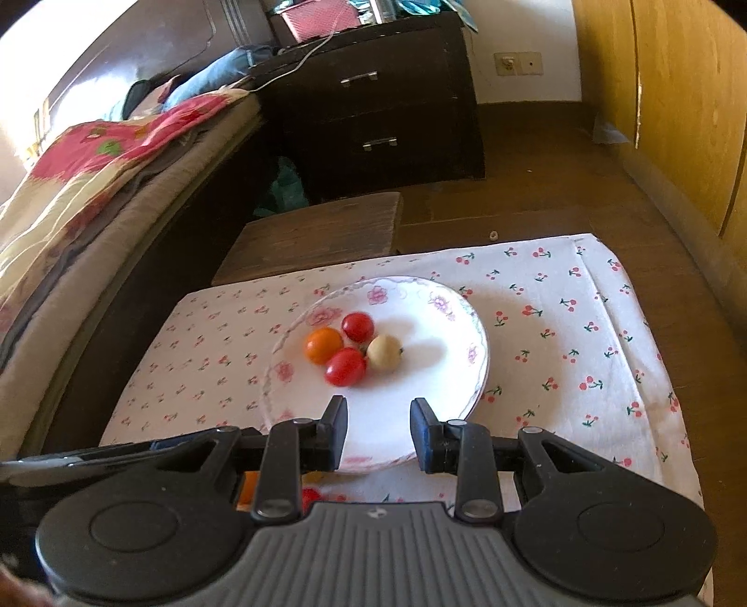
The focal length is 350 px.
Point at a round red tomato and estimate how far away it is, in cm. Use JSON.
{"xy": [346, 367], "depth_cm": 27.7}
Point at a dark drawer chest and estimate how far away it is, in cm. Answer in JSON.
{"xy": [379, 110], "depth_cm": 79.3}
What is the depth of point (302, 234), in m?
0.489
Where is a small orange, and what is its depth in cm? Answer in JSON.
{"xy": [322, 342], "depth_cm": 29.5}
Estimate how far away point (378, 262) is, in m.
0.391
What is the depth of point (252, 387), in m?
0.330
